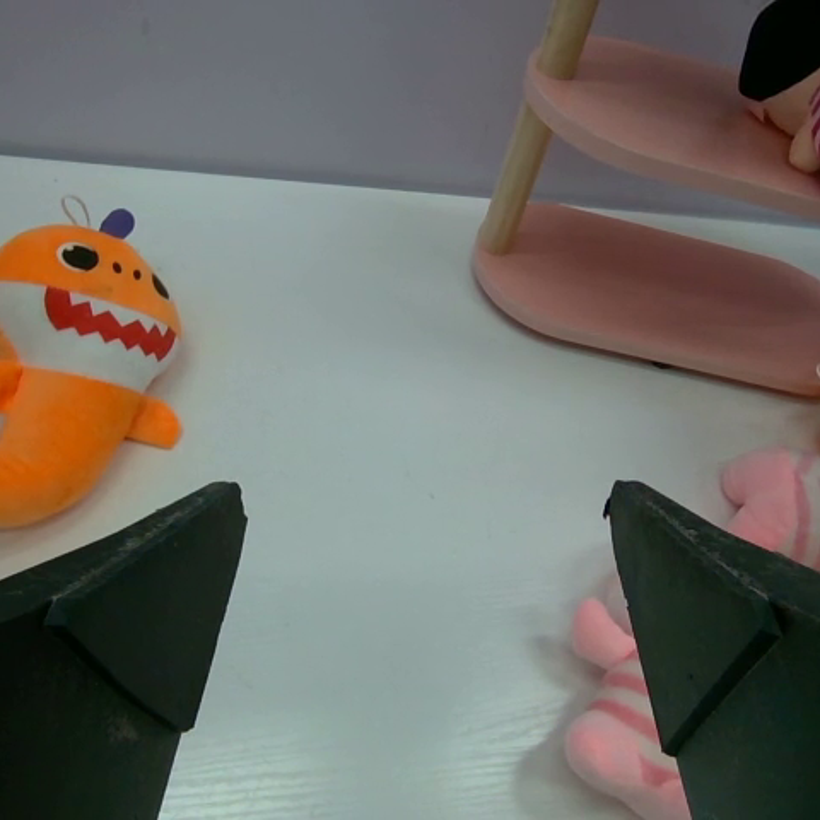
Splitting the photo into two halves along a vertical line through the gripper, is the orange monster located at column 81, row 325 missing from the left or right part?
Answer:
right
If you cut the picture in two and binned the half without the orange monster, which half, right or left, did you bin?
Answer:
right
